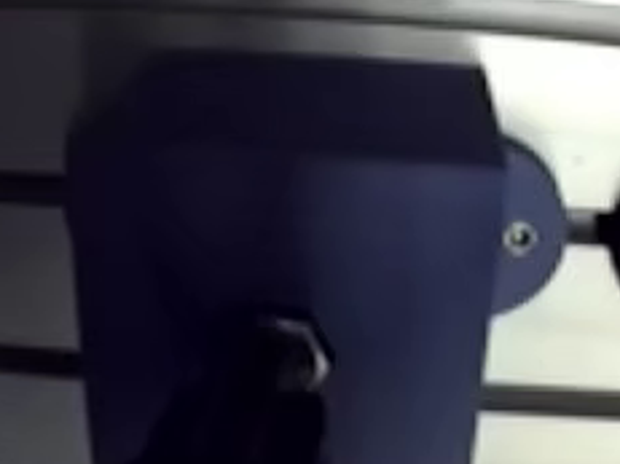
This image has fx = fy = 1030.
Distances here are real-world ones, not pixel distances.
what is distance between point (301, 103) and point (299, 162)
31 mm
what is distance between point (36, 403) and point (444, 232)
154 mm
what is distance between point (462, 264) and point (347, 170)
25 mm
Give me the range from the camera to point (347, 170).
It's about 168 mm away.
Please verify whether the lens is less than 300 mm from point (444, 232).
Yes.
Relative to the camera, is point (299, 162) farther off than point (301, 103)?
No.
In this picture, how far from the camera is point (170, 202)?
172 mm from the camera.
